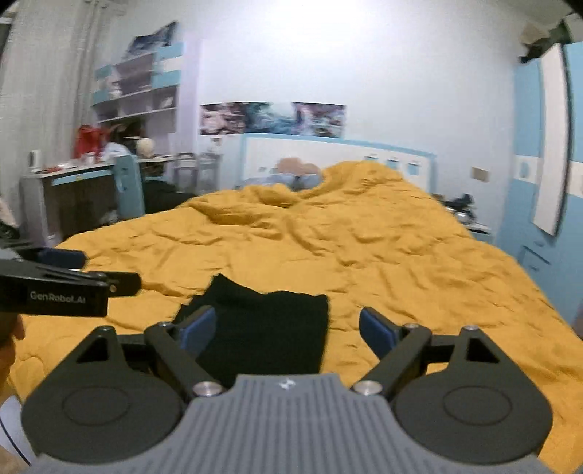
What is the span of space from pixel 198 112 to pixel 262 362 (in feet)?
8.06

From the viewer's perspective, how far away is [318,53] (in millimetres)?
1837

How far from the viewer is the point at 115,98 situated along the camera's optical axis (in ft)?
6.66

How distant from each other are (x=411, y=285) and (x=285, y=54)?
84.72 inches

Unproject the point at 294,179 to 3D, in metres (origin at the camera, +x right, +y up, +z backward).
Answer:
(0.036, 0.440, -1.799)

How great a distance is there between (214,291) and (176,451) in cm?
51.1

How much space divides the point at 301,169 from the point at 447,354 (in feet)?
6.59

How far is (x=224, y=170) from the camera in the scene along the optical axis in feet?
7.58

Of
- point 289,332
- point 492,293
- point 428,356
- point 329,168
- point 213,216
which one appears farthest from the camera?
point 329,168

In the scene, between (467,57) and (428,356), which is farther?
(467,57)

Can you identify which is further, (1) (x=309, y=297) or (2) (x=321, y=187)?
(2) (x=321, y=187)

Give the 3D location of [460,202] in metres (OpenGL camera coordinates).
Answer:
(1.308, 0.328, -1.769)

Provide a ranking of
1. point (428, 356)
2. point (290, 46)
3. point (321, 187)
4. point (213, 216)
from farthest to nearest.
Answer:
point (290, 46) → point (321, 187) → point (213, 216) → point (428, 356)

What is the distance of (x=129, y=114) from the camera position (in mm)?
2160

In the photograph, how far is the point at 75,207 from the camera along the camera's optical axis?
2183 mm

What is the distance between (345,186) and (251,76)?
1.48 meters

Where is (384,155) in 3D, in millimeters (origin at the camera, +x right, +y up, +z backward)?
(747, 707, -1962)

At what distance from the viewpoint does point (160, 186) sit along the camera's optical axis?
1.52 meters

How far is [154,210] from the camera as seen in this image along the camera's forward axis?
4.575 feet

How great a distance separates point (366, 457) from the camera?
0.04 m

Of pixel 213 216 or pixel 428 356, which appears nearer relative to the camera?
pixel 428 356

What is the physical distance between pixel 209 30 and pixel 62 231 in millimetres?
2435

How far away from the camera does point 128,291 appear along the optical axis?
17.1cm
